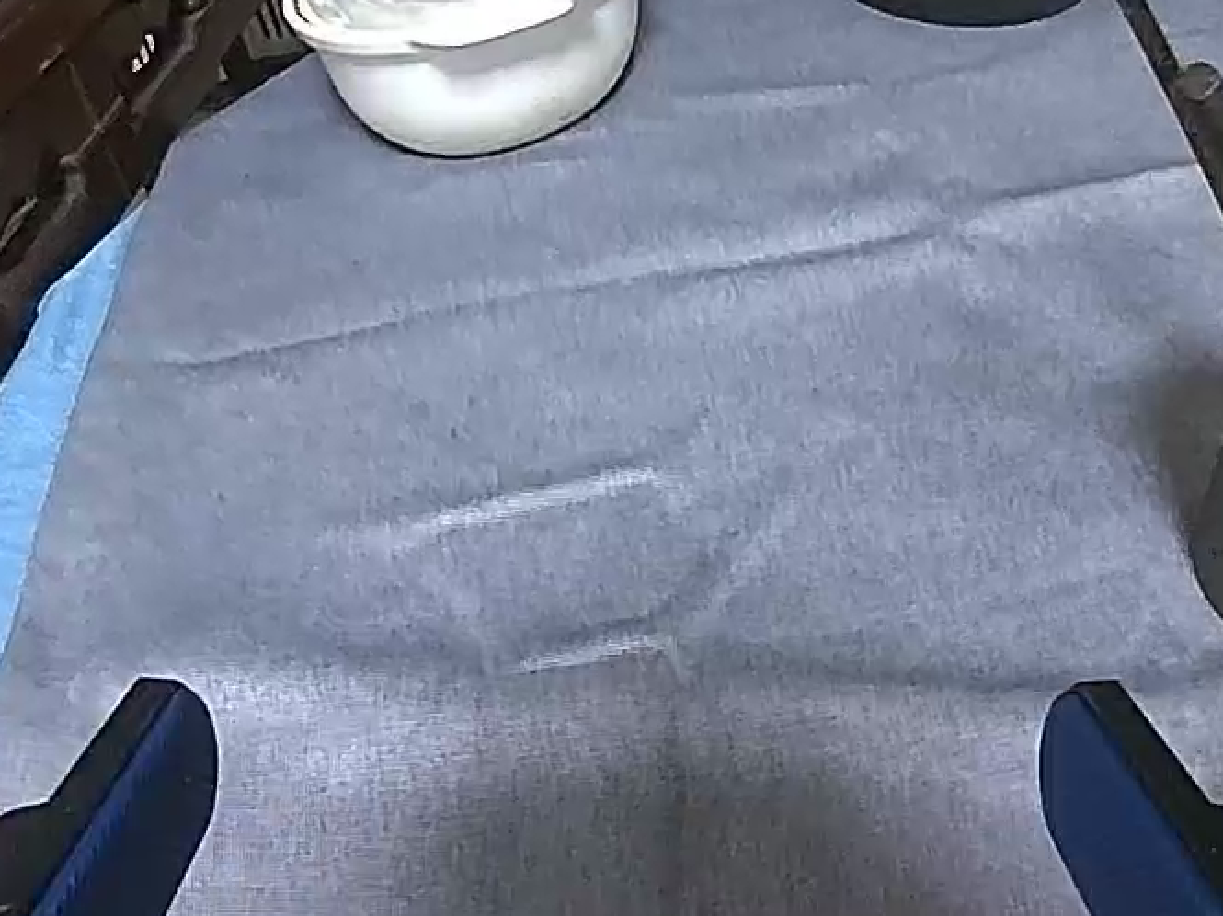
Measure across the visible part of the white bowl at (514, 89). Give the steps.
Physical size ≈ 14.8 cm
Opposite edges: (332, 81), (637, 20)
Apparent size = √((637 - 332)² + (81 - 20)²) = 311 px
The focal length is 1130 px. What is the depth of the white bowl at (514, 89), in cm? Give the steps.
Distance = focal length × physical size / apparent size = 1130 × 14.8 / 311 = 53.8 cm
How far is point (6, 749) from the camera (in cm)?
33.2
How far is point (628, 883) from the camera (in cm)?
28.2
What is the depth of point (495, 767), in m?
0.313
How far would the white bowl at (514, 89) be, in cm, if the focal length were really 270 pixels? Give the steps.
Distance = focal length × physical size / apparent size = 270 × 14.8 / 311 = 12.8 cm
